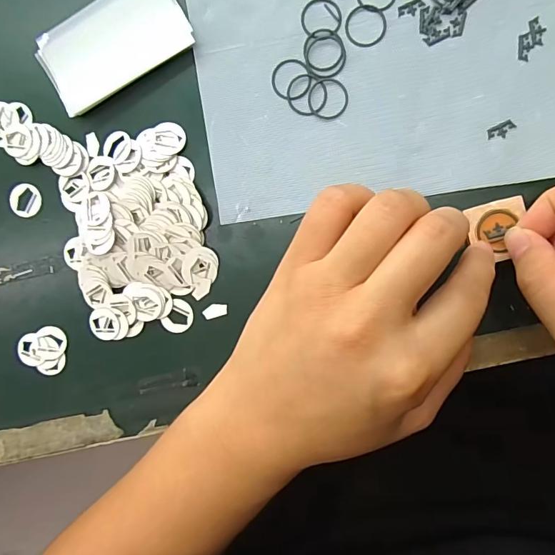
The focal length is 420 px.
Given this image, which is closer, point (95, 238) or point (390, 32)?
point (390, 32)

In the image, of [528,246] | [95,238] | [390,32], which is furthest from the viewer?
[95,238]

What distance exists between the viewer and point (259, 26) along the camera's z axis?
0.209 m

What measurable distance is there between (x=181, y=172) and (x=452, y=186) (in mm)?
142

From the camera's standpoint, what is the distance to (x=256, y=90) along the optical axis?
214 millimetres

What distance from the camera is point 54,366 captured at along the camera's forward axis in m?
0.247

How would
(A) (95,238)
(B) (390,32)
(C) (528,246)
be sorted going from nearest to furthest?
(C) (528,246)
(B) (390,32)
(A) (95,238)

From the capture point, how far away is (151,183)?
22.3 cm

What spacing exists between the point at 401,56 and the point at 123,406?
240 mm

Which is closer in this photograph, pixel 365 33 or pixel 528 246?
pixel 528 246

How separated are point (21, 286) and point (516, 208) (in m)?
0.269

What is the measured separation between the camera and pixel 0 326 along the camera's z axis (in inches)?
10.01

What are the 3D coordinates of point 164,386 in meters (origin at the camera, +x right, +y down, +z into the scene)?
(-0.062, 0.060, 0.241)

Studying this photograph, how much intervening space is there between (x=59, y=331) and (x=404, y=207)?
0.666ft

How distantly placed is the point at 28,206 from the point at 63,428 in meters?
0.126

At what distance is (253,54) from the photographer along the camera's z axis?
211 mm

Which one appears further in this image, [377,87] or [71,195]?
[71,195]

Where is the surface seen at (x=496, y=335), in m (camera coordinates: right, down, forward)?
(0.112, 0.030, 0.207)

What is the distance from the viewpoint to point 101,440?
250mm

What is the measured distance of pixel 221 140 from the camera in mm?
220

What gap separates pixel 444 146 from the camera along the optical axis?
0.201 meters

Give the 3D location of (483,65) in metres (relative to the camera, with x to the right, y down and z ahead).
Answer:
(0.103, -0.105, 0.194)

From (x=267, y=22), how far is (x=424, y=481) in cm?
27.5
